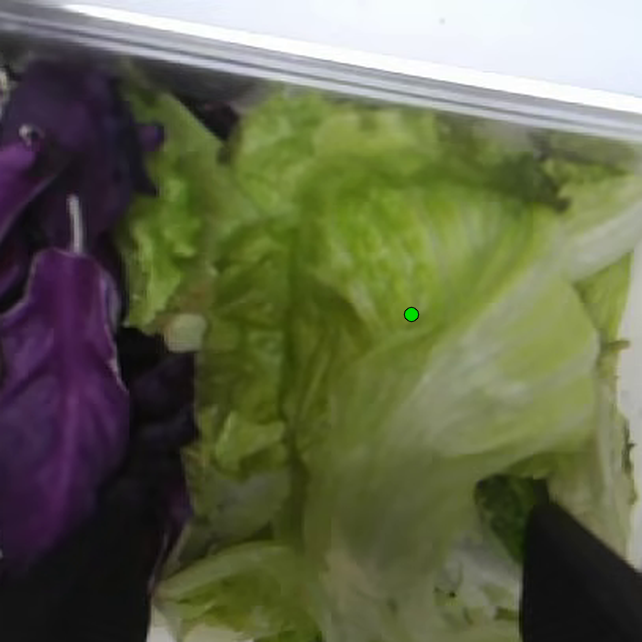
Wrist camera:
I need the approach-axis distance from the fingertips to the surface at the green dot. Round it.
2 centimetres
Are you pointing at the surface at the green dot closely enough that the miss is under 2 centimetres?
No
